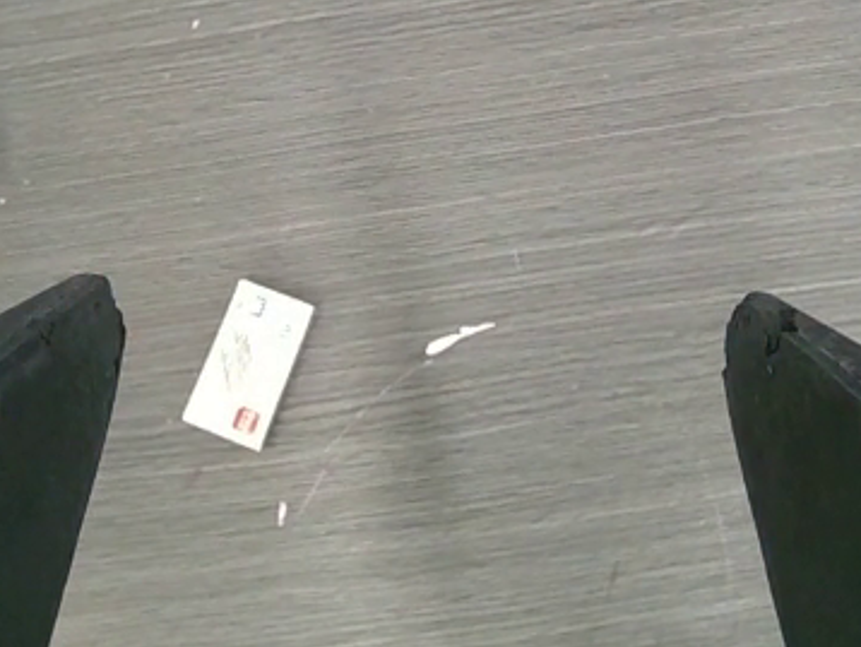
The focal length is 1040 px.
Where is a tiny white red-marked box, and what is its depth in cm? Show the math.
Position in the image: (241, 381)
Edges: (220, 437), (278, 292)
Size in pixels = sqrt((278 - 220)^2 + (437 - 292)^2) = 156 px
Actual size ≈ 5.5 cm
Distance = focal length * actual size / size in pixels = 1040 * 5.5 / 156 = 36.7 cm
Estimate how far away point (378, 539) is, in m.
0.37
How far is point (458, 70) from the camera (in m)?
0.41
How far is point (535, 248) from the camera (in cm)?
39.2
